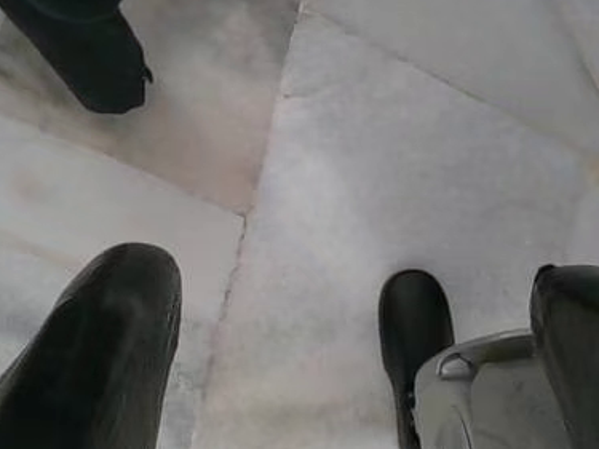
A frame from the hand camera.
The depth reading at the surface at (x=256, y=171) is 66.2 cm.
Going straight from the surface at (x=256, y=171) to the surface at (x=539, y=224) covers 28.9 cm.
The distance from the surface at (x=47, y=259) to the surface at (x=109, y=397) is 64.5 cm.
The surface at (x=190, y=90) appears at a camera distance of 67.4 cm.
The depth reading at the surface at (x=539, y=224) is 65.0 cm.
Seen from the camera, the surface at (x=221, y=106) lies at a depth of 67.1 cm.
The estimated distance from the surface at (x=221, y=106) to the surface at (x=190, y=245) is 14.6 cm.
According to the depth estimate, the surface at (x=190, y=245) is 65.8 cm from the camera.
